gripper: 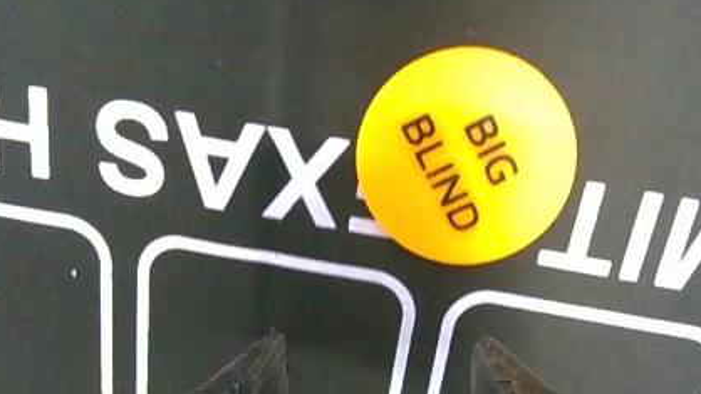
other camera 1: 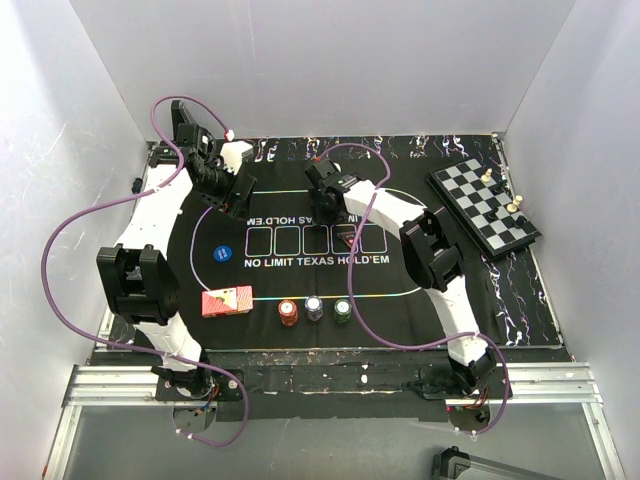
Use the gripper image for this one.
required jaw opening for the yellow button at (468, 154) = 49 mm
